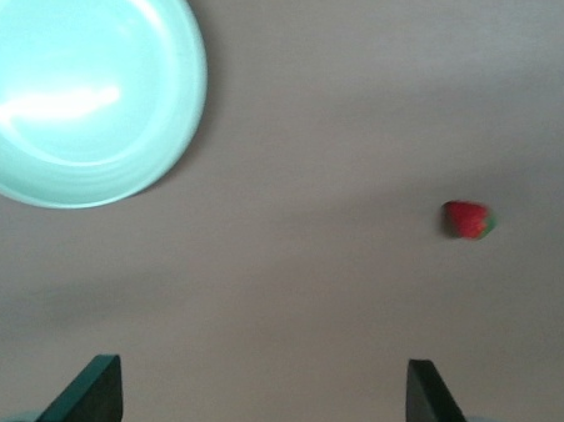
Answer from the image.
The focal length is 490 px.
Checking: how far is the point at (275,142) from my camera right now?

38.8 cm

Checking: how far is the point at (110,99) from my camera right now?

36.9 cm

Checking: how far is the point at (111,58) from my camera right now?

36.2 cm

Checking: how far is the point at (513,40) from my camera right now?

38.3 cm

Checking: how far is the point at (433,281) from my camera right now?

42.1 cm

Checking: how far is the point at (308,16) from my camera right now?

36.9 cm

